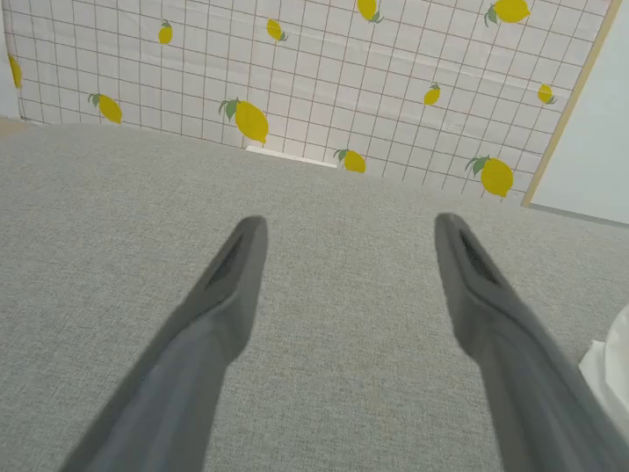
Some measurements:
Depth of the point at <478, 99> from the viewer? 89.9 cm.
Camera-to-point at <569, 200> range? 117.3 cm.
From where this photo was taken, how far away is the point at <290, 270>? 32.6 cm.
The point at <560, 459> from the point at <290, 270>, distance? 27.2 cm.
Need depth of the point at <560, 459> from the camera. 5.9 cm.
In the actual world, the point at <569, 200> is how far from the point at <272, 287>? 115.4 cm.
